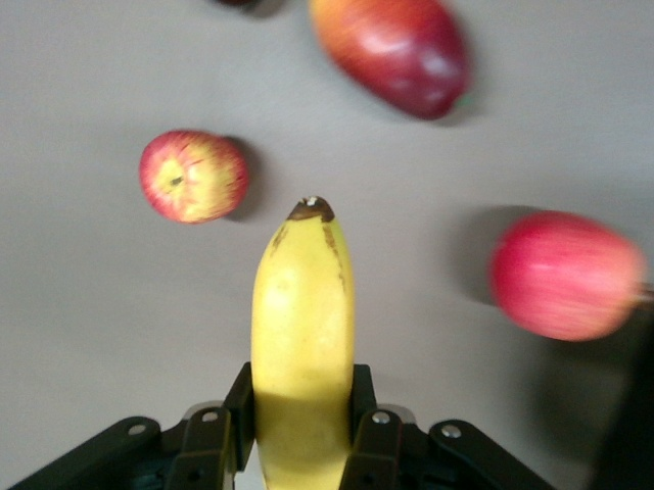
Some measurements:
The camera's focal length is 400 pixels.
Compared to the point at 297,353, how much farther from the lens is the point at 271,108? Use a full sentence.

The point at 271,108 sits deeper in the scene than the point at 297,353, by 183 mm.

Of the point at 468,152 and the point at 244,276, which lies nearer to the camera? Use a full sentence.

Weighing the point at 468,152 against the point at 244,276 for camera distance, the nearer is the point at 468,152.

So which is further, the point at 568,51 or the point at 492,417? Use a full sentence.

Of the point at 568,51 and the point at 492,417, the one farther from the camera is the point at 492,417.

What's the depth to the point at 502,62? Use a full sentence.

In this image, the depth of the point at 502,62 is roughly 258 mm.

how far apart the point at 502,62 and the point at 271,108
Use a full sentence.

As the crow flies, the point at 502,62 to the point at 271,108 is 170 mm.

